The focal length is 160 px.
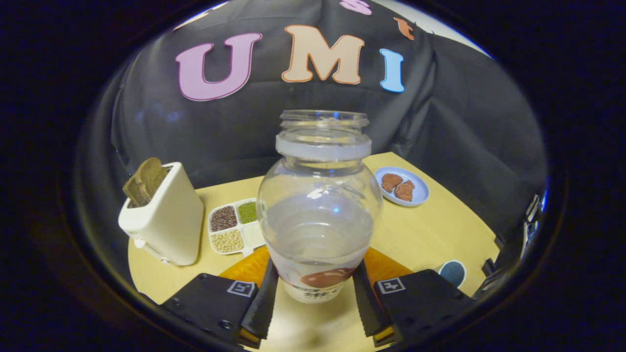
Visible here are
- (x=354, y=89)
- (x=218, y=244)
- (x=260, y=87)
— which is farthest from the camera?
(x=354, y=89)

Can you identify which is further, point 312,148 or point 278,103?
point 278,103

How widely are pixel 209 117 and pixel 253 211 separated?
14.70 inches

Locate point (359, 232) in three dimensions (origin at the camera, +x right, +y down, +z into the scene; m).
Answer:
(0.020, 0.027, 0.071)

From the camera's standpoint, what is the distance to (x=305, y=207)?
0.222 feet

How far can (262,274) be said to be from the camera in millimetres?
85

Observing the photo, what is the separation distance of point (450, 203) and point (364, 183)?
1.747 feet

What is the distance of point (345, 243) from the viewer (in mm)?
70

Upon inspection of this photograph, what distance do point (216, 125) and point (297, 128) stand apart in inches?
19.69

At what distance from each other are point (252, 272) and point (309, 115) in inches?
4.43

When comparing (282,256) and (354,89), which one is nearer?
(282,256)

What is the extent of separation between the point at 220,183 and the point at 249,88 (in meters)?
0.402

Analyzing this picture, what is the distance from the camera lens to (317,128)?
63 mm

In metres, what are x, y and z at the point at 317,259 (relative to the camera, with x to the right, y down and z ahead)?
(0.000, 0.044, 0.070)

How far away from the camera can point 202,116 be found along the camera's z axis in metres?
0.362

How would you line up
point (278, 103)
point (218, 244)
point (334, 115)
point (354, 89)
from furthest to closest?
point (354, 89)
point (278, 103)
point (218, 244)
point (334, 115)

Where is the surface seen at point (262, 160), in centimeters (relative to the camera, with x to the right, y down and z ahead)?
(-20.0, -9.2, 56.1)

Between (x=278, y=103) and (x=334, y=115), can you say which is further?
(x=278, y=103)

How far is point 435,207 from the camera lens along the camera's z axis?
37.8 centimetres

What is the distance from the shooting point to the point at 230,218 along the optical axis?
0.278 meters

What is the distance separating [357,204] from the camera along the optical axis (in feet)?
0.230

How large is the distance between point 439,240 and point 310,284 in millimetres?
360

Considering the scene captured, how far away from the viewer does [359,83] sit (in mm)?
525
